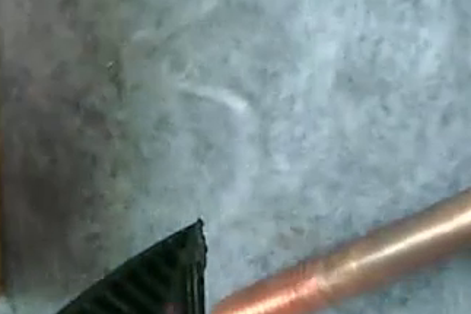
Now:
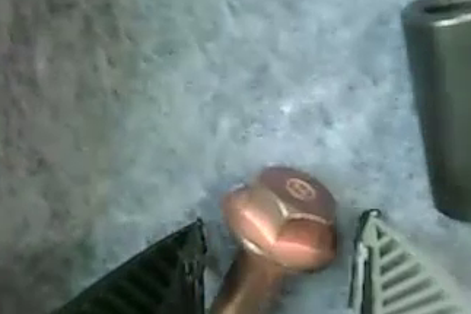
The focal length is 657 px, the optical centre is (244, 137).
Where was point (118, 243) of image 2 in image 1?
[149, 73]
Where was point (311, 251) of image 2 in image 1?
moved
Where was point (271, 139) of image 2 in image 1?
out of view
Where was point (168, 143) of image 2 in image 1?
out of view
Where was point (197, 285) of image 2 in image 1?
on the gripper
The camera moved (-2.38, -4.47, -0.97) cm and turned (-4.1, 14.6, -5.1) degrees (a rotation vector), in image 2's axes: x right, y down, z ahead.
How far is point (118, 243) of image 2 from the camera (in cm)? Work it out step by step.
Same point in image 1: (149, 73)
Lens distortion: small
Corrected for the turn = (149, 73) rotated by (4.1, -14.6, 5.1) degrees = (-25, 2)
Disparity in y = 2 - 243 = -241 px
Pixels from centre = 2 - 137 = -135 px
Depth = (focal length * move down - pixels from centre * move ahead) / disparity = (657 * (-4.47) - (-135) * (-0.97)) / (-241) = (-2936.79 - 130.95) / (-241) = -3067.74 / (-241) = 12.7 cm
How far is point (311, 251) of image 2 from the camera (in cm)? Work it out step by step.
Same point in image 1: it moved, so can't triangulate
Estimated depth: about 10.8 cm
